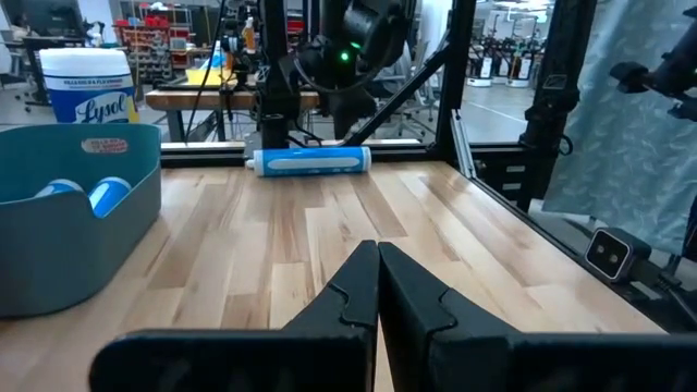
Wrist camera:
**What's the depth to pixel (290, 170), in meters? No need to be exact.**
0.65 meters

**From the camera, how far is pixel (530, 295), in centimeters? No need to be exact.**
36 centimeters

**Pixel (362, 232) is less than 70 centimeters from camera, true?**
Yes

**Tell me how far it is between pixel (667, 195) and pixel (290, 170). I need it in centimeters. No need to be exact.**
216 centimeters

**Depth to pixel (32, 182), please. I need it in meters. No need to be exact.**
0.47 meters

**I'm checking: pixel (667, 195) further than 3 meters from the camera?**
No

